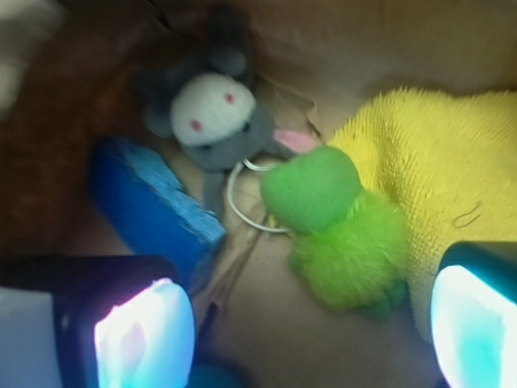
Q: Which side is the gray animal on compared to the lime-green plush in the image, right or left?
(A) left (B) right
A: A
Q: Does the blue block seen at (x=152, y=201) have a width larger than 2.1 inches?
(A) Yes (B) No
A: B
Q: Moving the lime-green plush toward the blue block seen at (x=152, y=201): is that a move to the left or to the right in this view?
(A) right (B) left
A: B
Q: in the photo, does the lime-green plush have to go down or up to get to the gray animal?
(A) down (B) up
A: B
